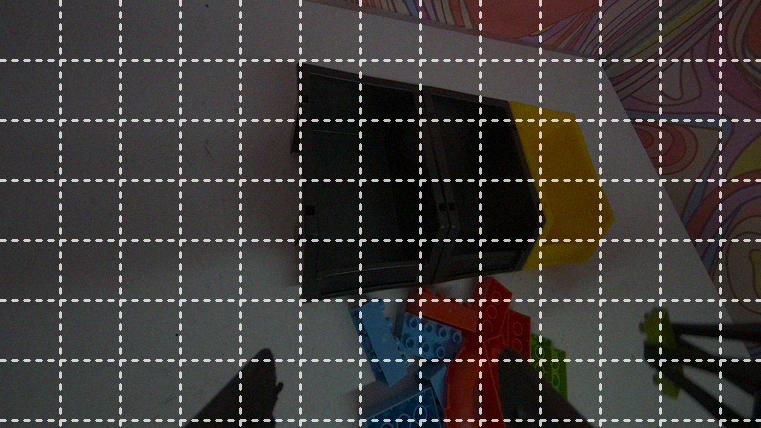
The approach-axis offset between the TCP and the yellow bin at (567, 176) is 0.30 metres.
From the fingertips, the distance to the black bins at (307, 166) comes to 0.16 metres.
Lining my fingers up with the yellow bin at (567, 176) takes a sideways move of 0.25 metres to the right.
